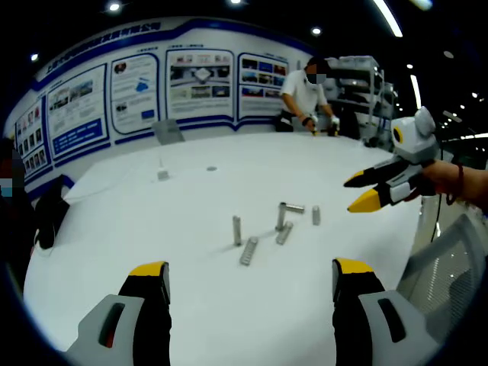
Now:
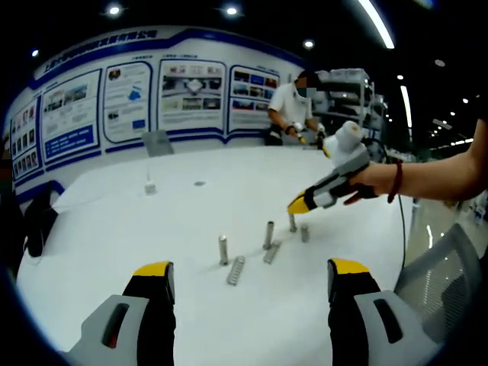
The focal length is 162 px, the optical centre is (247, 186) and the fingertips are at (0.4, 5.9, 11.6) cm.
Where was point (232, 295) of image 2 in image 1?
[245, 277]
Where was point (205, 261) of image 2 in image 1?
[218, 243]
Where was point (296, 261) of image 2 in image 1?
[307, 244]
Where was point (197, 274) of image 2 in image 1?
[210, 255]
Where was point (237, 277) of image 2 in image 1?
[250, 257]
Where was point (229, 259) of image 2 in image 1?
[242, 240]
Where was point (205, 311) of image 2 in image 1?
[217, 293]
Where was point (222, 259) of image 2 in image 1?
[235, 240]
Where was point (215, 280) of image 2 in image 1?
[228, 261]
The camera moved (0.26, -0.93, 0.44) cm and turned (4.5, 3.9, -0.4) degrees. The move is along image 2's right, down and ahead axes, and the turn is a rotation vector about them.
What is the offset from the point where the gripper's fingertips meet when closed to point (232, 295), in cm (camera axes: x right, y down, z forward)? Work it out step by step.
Same point in image 1: (245, 277)
Lens distortion: too large to triangulate
Depth ≈ 19.0 cm
Right of the camera ≈ -2.0 cm
Down from the camera ≈ 15.3 cm
From the fingertips = (right, down, depth) - fingertips = (-2.0, 15.3, 19.0) - (0.4, 5.9, 11.6) = (-2.4, 9.4, 7.4) cm
Between the fingers? no
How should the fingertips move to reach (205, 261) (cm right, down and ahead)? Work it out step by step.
Same point in image 1: (218, 243)
Lens distortion: small
With the camera's turn undone = (218, 243) rotated by (-4.5, -3.9, 0.4) degrees = (205, 258)
Disparity in y = 258 - 261 = -3 px, too small to triangulate
Depth ≈ 24.5 cm
Right of the camera ≈ -7.0 cm
Down from the camera ≈ 12.7 cm
From the fingertips = (right, down, depth) - fingertips = (-7.0, 12.7, 24.5) - (0.4, 5.9, 11.6) = (-7.4, 6.8, 12.9) cm
Between the fingers? no
